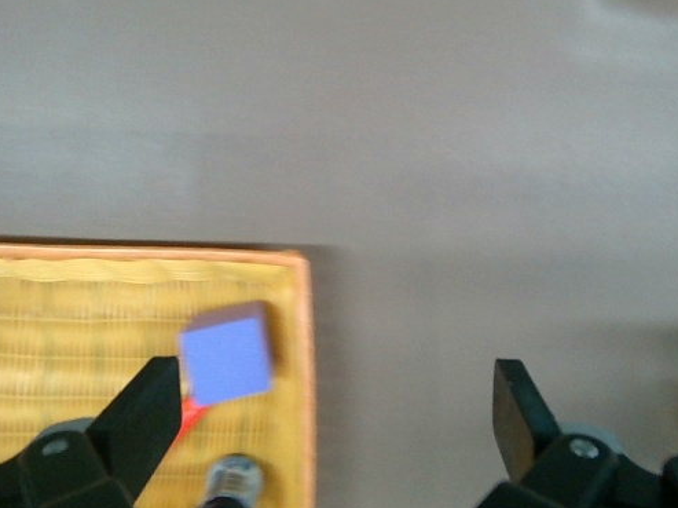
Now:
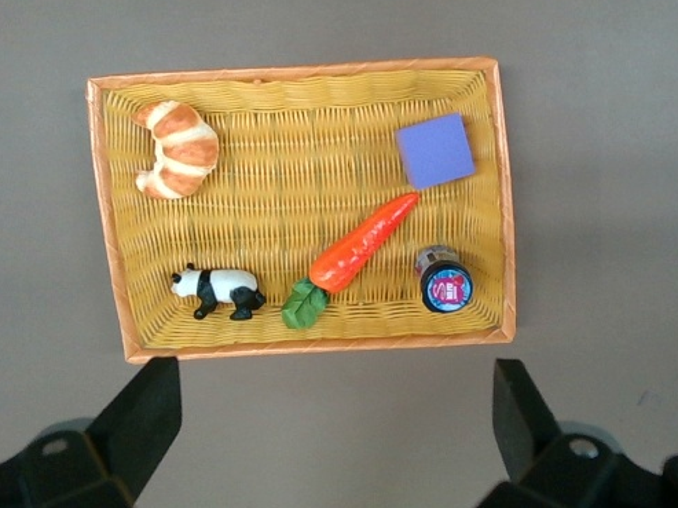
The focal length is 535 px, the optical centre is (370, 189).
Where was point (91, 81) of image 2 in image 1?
out of view
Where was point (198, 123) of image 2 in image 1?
out of view
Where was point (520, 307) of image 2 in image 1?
out of view
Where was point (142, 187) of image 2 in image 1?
out of view
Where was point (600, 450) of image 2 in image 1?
on the gripper
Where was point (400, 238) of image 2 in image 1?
[195, 442]
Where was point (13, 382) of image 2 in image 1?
out of view
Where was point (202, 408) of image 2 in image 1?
out of view
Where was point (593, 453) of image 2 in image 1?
on the gripper
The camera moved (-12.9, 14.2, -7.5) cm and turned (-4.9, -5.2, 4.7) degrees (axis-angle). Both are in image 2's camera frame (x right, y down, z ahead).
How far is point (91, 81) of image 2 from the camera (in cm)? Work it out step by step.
Same point in image 1: out of view, so can't triangulate
Depth: about 50.4 cm
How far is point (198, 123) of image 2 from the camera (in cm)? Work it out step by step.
Same point in image 1: out of view, so can't triangulate
Depth: about 53.3 cm
